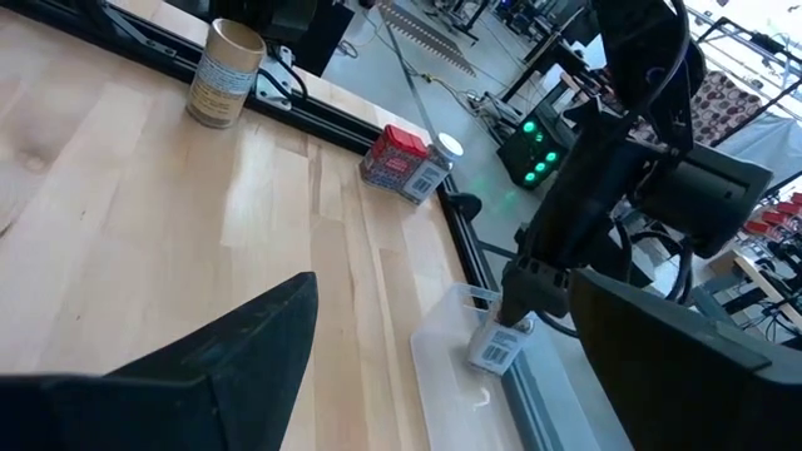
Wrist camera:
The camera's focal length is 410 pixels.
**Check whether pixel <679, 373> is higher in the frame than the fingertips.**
No.

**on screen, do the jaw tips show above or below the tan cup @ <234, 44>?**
Below.

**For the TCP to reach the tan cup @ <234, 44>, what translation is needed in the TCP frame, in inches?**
Left: 7.3 in, then up: 3.4 in, then forward: 14.6 in.

